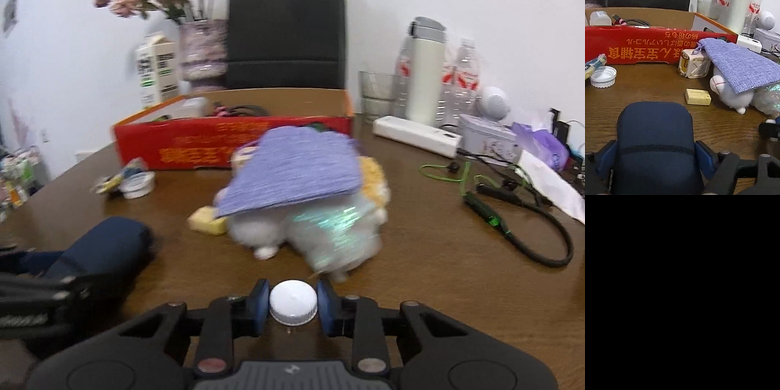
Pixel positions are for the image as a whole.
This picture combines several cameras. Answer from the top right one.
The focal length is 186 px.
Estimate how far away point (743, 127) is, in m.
0.21
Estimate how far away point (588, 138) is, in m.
0.18
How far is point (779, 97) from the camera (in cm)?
20.6
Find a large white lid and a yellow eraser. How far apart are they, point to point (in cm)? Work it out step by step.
Large white lid: at (603, 77), depth ≈ 24.9 cm
Yellow eraser: at (697, 97), depth ≈ 23.6 cm
Gap in the image plane ≈ 13.0 cm
Depth gap = 24.9 - 23.6 = 1.3 cm
Distance = √(gap in the image plane² + depth gap²) = √(13.0² + 1.3²) = 13.1 cm
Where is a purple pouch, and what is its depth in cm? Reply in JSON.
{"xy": [745, 64], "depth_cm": 22.8}
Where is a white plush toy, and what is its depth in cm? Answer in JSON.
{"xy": [733, 99], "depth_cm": 21.8}
